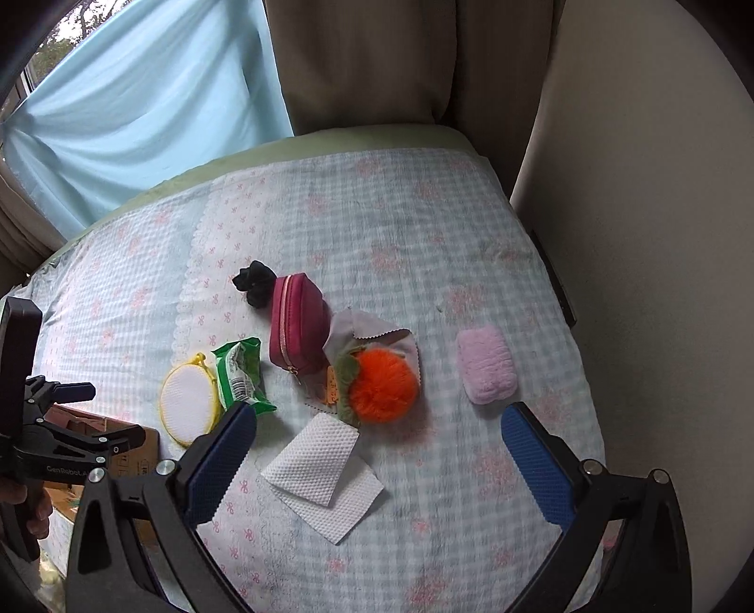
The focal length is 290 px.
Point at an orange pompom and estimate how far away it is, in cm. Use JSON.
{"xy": [383, 390], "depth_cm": 25.0}
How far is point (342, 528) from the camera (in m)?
0.240
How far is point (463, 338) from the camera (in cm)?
28.8
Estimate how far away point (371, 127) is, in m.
0.532
